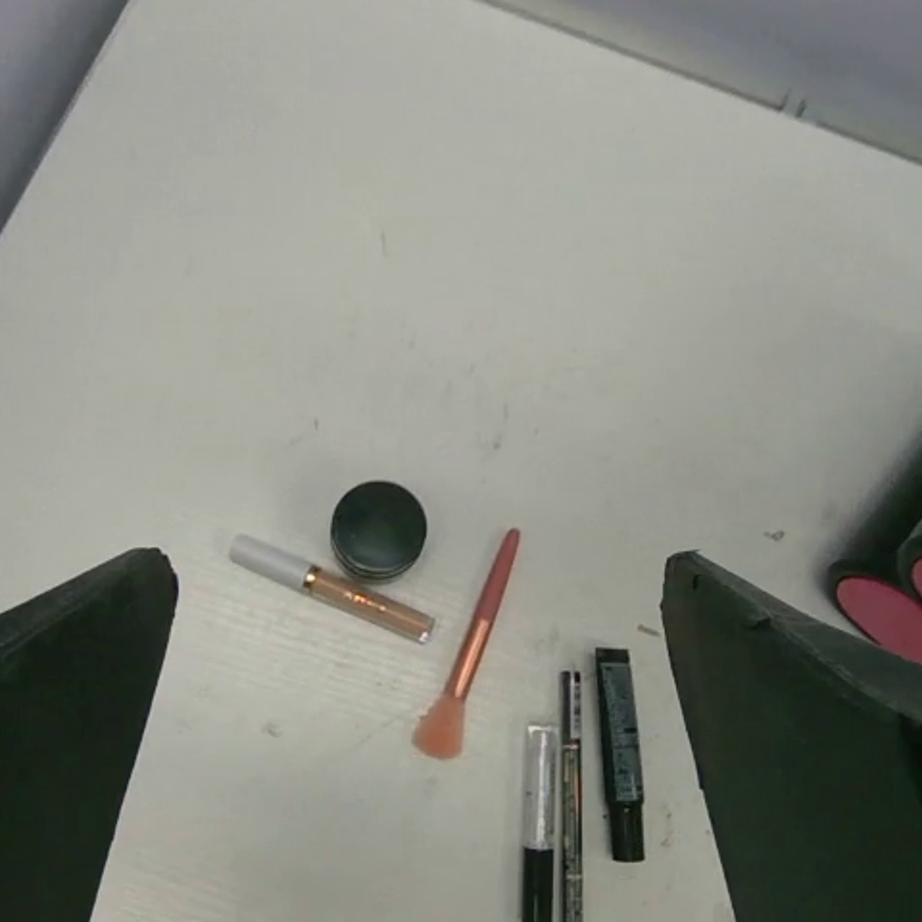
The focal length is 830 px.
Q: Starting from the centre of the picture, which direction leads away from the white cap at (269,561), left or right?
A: Right.
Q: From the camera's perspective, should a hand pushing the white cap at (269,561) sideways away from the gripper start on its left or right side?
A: Right.
